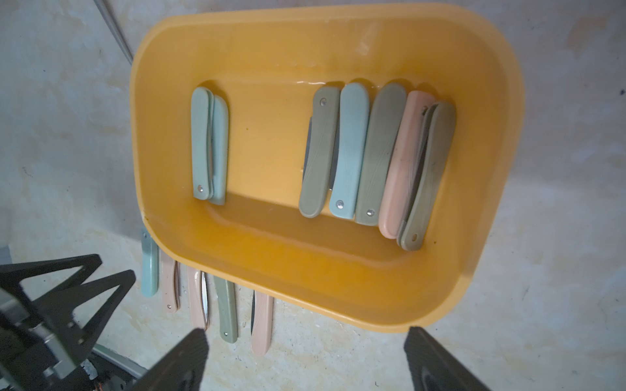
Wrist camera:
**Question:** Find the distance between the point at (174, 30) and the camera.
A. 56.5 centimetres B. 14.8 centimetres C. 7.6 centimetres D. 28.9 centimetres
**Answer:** B

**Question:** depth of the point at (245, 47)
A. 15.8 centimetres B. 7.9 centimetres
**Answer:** A

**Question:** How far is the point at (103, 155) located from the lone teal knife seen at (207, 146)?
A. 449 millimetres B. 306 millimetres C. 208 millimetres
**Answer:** C

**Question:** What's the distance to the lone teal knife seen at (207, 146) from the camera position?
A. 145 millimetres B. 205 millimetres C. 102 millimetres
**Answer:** B

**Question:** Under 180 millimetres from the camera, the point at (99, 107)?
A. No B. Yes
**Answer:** A

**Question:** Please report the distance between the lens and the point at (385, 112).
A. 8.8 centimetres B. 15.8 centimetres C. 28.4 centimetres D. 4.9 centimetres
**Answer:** B

